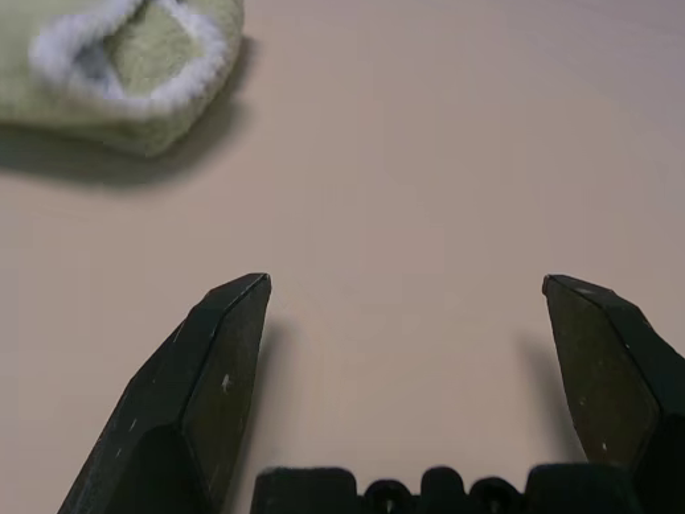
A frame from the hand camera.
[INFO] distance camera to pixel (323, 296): 0.162 meters
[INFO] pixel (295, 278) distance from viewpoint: 0.165 meters
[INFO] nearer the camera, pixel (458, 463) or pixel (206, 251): pixel (458, 463)
